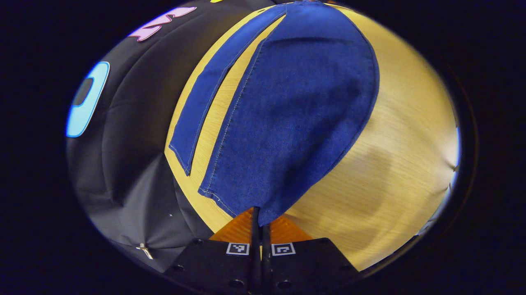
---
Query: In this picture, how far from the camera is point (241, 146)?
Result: About 15.0 centimetres
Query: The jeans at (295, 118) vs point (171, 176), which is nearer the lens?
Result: The jeans at (295, 118)
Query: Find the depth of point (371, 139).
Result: About 7.5 centimetres
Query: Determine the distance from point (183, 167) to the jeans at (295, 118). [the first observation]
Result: About 27.5 centimetres
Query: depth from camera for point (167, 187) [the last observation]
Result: About 41.3 centimetres
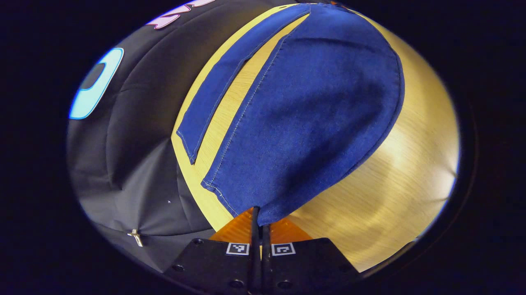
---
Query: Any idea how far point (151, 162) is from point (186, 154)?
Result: About 26.7 centimetres
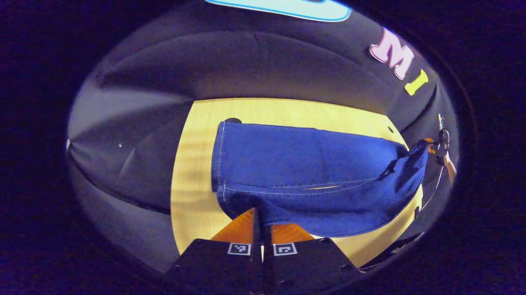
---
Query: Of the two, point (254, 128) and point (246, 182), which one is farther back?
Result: Point (254, 128)
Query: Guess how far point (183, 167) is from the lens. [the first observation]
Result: About 26.6 centimetres
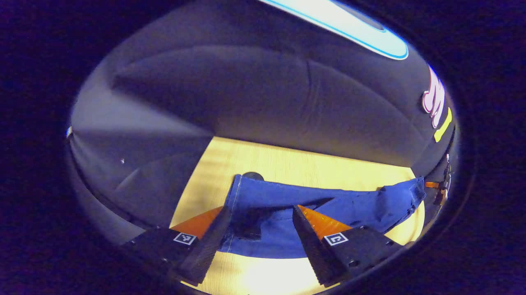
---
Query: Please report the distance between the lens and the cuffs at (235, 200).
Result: About 24.5 centimetres
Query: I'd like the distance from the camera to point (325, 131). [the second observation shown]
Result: About 9.4 centimetres
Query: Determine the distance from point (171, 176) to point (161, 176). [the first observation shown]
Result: About 4.7 centimetres
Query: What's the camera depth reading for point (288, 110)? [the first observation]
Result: About 11.5 centimetres
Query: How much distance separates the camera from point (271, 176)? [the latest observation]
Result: About 32.6 centimetres
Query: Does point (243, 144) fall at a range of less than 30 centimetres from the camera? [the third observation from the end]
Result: Yes
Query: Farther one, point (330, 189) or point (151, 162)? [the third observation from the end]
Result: Point (151, 162)
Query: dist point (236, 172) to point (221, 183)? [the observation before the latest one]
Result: About 3.3 centimetres
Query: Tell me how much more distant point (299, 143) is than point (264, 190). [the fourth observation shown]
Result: About 7.8 centimetres
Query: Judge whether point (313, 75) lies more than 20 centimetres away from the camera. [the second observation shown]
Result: No
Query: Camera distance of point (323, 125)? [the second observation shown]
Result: About 9.5 centimetres
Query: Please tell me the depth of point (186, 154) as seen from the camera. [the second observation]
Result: About 27.8 centimetres
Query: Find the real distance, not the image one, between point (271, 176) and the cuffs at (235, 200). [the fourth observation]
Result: About 12.1 centimetres
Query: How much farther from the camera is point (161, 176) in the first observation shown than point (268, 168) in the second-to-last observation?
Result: 17.4 centimetres
